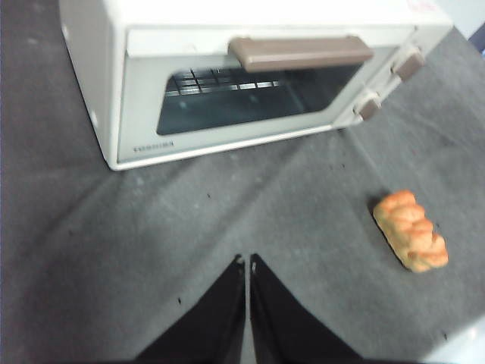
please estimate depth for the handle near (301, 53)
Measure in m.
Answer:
0.27m.
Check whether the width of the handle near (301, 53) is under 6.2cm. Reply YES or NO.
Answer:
YES.
